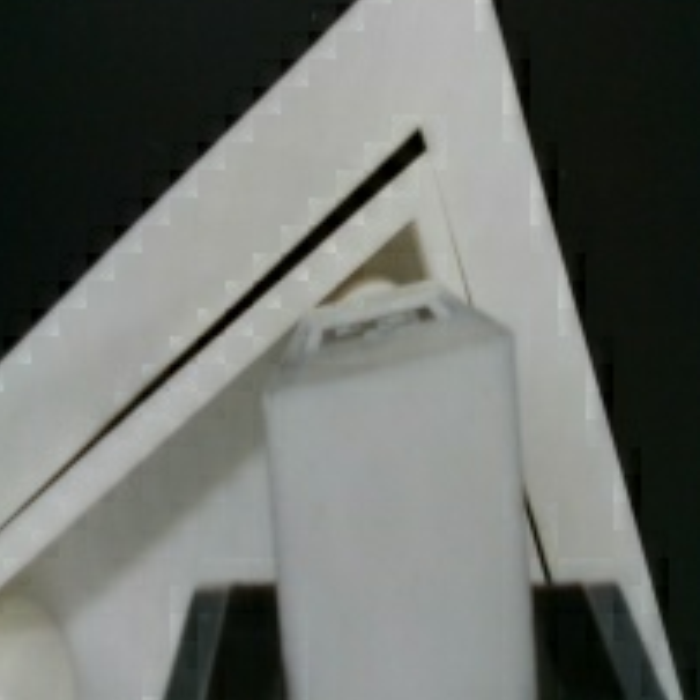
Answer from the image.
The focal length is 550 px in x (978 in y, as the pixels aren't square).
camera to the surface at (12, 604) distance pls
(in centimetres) 16.7
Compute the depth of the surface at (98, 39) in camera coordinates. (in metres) 0.155
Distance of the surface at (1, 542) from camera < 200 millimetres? yes
